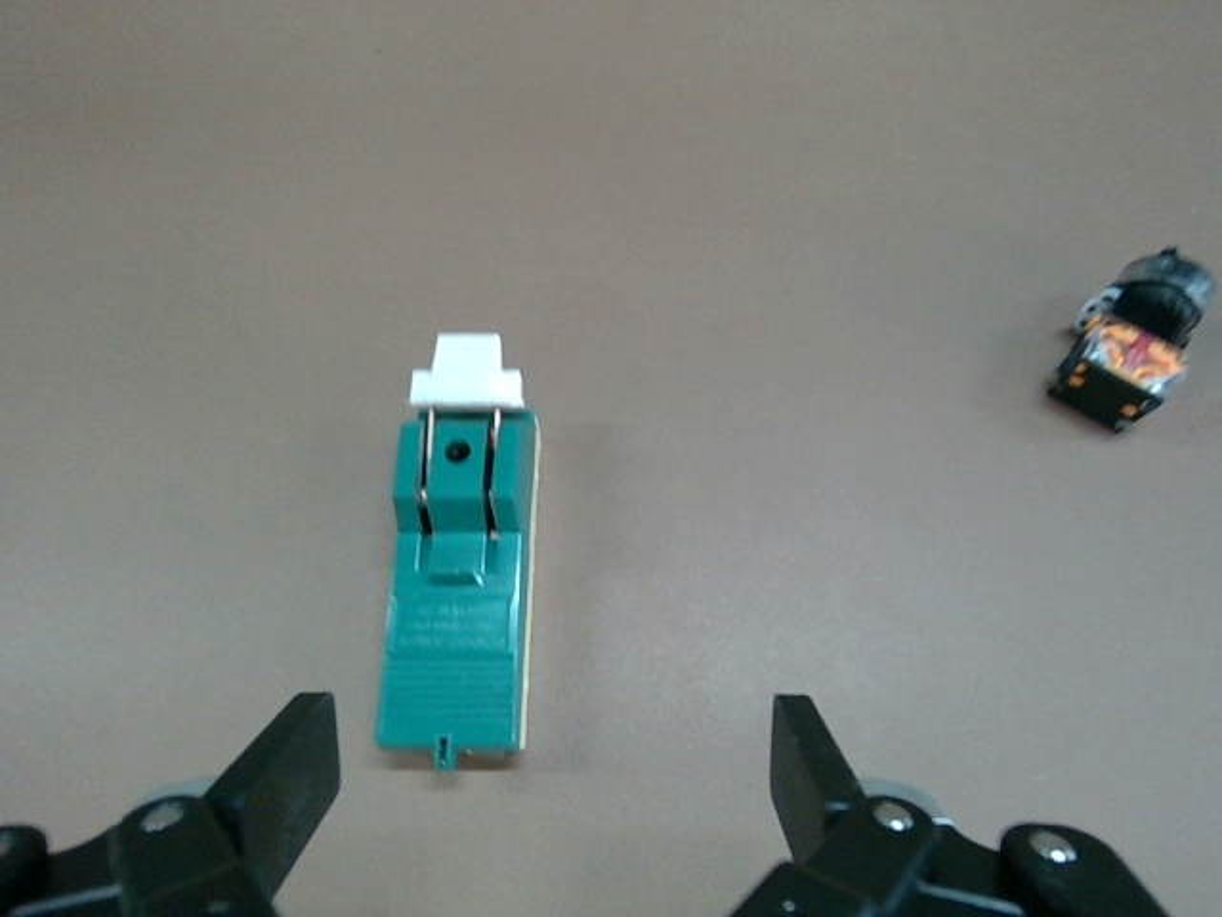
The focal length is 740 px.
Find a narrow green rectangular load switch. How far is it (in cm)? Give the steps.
Position in the image: (468, 449)
Edge pixels: (448, 769), (477, 335)
Span in pixels = √((477 − 448)² + (769 − 335)²) = 435 px
Physical span ≈ 14.2 cm
Depth = focal length × physical span / span in pixels = 740 × 14.2 / 435 = 24.2 cm
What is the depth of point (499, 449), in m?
0.244
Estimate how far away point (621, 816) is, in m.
0.239
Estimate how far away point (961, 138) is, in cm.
36.9
